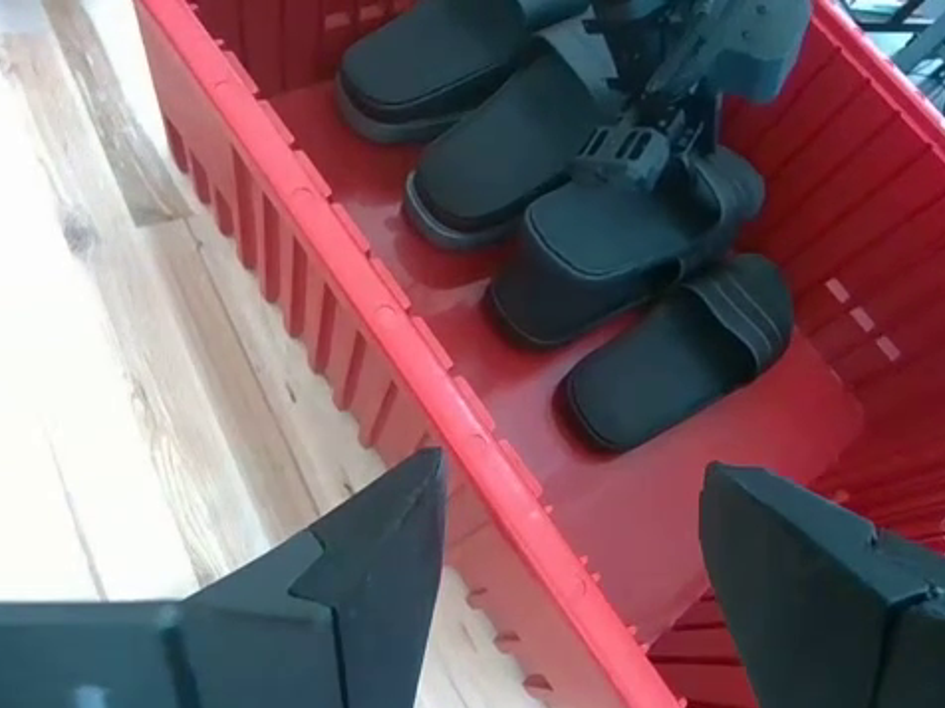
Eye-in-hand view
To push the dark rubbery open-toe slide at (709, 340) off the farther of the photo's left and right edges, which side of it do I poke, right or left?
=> Right.
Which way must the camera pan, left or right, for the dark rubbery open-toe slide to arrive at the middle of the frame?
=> Right.
